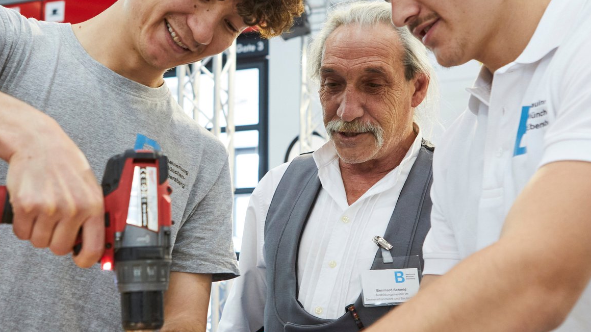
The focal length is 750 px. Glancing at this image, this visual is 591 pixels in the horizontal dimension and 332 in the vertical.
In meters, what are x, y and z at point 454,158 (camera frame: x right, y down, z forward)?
(0.31, -0.01, 1.52)

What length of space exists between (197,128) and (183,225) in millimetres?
237

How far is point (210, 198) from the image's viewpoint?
1652 mm

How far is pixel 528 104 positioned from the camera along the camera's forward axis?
1.20 meters

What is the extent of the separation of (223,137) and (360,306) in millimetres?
5935

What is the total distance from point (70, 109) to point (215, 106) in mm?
3911

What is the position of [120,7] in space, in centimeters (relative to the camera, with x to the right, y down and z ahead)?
(-37, -33, 154)

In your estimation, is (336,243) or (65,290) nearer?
(65,290)

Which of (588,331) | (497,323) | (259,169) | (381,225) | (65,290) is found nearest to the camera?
(497,323)

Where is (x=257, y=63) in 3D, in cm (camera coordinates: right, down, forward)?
(-45, -123, 892)

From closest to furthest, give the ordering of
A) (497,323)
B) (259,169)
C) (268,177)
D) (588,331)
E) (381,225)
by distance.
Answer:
1. (497,323)
2. (588,331)
3. (381,225)
4. (268,177)
5. (259,169)

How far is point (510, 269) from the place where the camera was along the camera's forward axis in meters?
0.84

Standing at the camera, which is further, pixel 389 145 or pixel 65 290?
pixel 389 145

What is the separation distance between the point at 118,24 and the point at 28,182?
2.06 feet

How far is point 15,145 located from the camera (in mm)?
1013

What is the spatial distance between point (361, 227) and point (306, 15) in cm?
448

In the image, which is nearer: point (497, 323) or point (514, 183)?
point (497, 323)

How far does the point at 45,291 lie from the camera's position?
1311mm

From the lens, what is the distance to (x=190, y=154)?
161 centimetres

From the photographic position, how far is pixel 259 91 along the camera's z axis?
8.85 m

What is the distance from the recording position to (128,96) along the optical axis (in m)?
1.49

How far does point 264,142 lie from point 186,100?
3.47 metres

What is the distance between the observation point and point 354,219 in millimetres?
2215
